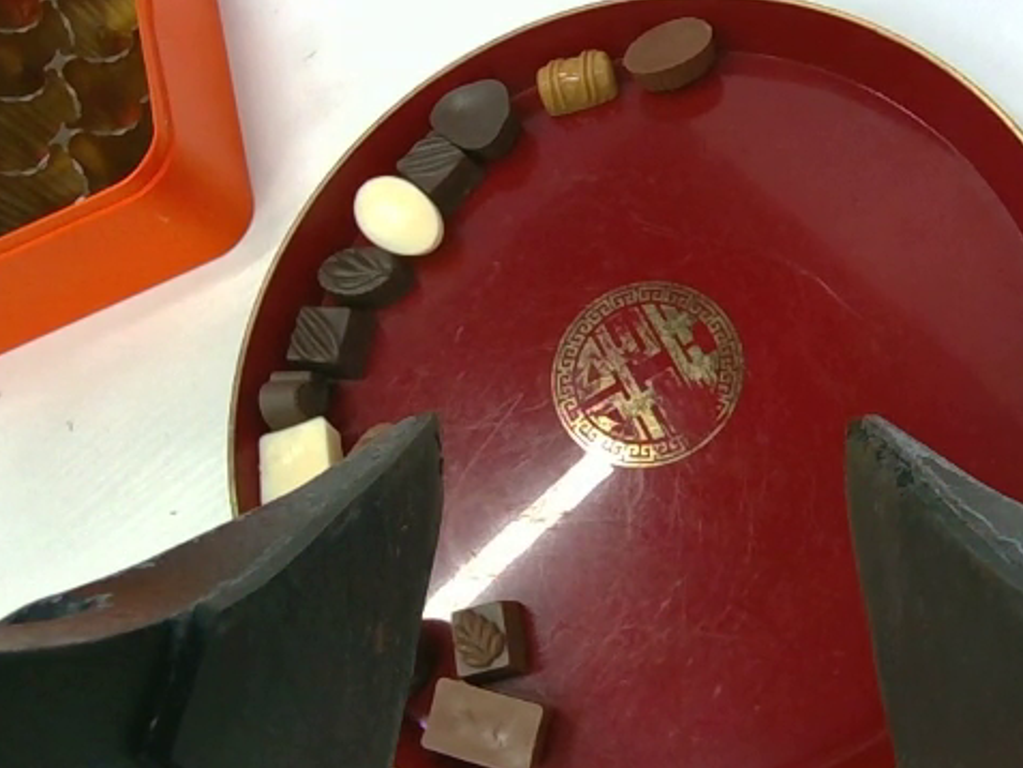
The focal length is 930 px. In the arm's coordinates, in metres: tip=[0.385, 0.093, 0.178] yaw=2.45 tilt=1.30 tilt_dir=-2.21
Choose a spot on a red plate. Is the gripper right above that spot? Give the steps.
Red plate: pixel (758, 256)
Where the gripper would land: (739, 577)
Error right in the picture ≈ 0.011 m
Error up in the picture ≈ 0.113 m
Picture right, in the arm's axes = (cos(yaw), sin(yaw)) = (cos(2.45), sin(2.45)) = (-0.770, 0.638)
Picture up, in the arm's axes = (-sin(yaw), cos(yaw)) = (-0.638, -0.770)
Move = error right × picture right + error up × picture up = 0.011 × (-0.770, 0.638) + 0.113 × (-0.638, -0.770) = (-0.081, -0.080) m
Target = tip + move = (0.385, 0.093) + (-0.081, -0.080) = (0.304, 0.013) m
Distance to move = √((-0.081)² + (-0.080)²) = 0.114 m
Lined up (within 0.02 m)? 0.114 ≥ 0.02, so no
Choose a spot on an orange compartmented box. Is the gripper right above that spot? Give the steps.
Orange compartmented box: pixel (7, 80)
Where the gripper would land: (739, 577)
Error right in the picture ≈ -0.323 m
Error up in the picture ≈ 0.224 m
Picture right, in the arm's axes = (cos(yaw), sin(yaw)) = (cos(2.45), sin(2.45)) = (-0.770, 0.638)
Picture up, in the arm's axes = (-sin(yaw), cos(yaw)) = (-0.638, -0.770)
Move = error right × picture right + error up × picture up = -0.323 × (-0.770, 0.638) + 0.224 × (-0.638, -0.770) = (0.106, -0.379) m
Target = tip + move = (0.385, 0.093) + (0.106, -0.379) = (0.491, -0.286) m
Distance to move = √(0.106² + (-0.379)²) = 0.394 m
Lined up (within 0.02 m)? 0.394 ≥ 0.02, so no
